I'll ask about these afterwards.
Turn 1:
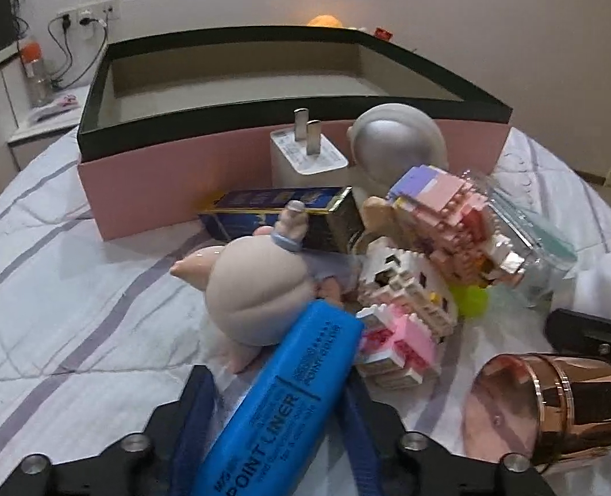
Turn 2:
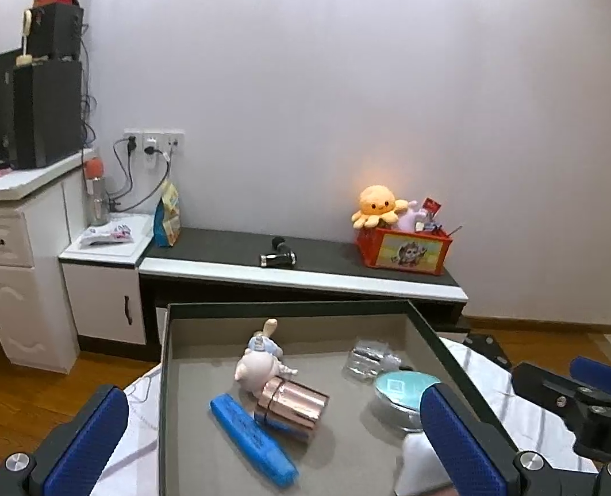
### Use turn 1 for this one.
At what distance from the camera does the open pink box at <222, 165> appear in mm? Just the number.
160

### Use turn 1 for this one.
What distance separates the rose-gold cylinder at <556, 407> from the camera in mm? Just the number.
76

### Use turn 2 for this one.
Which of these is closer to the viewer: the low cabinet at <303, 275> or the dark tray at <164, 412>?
dark tray

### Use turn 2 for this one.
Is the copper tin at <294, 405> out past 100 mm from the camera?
yes

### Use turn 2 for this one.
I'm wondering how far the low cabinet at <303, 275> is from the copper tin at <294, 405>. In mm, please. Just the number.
910

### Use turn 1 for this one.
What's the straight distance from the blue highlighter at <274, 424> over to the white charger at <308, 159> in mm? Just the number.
101

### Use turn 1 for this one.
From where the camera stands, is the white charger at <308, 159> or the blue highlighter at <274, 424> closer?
blue highlighter

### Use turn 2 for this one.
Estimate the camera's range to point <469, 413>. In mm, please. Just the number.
85

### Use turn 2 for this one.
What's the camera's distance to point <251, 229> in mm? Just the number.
1422

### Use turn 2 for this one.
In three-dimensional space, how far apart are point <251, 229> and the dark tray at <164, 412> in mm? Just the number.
1205

